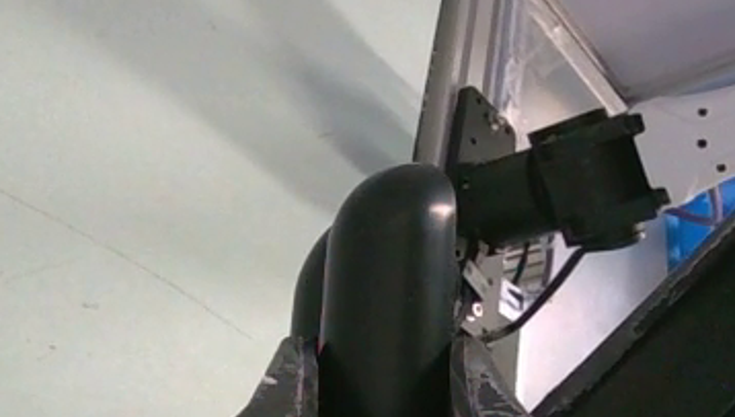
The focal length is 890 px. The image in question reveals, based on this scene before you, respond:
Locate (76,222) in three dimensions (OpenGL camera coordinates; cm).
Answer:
(-13.0, -0.7, -40.2)

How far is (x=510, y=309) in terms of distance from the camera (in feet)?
2.118

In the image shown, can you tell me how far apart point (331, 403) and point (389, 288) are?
20mm

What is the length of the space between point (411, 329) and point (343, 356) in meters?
0.011

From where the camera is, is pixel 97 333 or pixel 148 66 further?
pixel 148 66

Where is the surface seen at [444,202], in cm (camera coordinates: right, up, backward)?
(1.3, 0.1, -15.0)

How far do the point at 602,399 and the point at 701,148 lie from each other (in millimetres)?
408

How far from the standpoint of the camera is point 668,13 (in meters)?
0.872

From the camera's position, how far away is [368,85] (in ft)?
1.983

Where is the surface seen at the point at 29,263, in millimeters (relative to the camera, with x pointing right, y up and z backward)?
(-143, -24, -379)

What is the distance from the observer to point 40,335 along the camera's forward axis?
1.225 feet

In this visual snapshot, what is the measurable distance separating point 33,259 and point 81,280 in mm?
23

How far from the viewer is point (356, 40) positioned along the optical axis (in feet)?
1.991

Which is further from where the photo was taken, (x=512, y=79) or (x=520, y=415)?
(x=512, y=79)

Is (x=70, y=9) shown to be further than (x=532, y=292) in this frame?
No

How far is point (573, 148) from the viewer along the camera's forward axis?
548mm

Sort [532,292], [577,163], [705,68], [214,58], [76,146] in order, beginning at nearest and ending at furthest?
[76,146]
[214,58]
[577,163]
[532,292]
[705,68]

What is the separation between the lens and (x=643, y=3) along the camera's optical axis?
86.8cm

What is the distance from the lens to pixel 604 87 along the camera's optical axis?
91.9cm

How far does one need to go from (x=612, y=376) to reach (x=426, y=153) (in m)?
0.491

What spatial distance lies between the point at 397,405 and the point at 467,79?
0.581 m

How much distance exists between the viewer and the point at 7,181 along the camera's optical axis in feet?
1.254

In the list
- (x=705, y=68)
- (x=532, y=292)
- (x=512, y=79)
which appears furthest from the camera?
(x=705, y=68)
